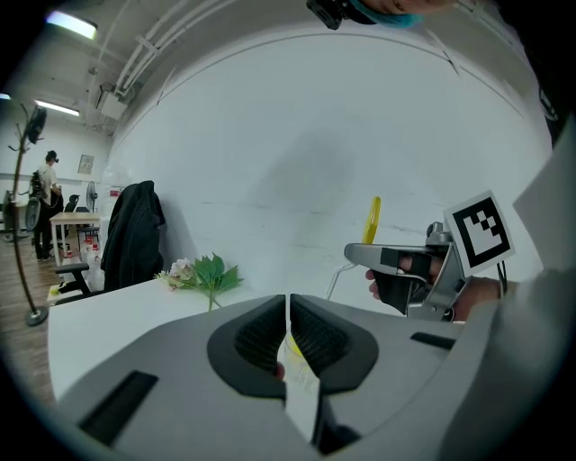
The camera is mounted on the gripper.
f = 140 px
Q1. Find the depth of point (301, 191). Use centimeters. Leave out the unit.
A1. 43.6

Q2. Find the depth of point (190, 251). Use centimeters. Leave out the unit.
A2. 58.2

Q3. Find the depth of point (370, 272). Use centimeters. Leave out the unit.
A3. 17.5

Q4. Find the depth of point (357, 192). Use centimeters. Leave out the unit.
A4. 39.0

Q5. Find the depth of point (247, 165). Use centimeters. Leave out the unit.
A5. 48.7

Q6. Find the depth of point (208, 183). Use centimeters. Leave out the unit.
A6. 53.8

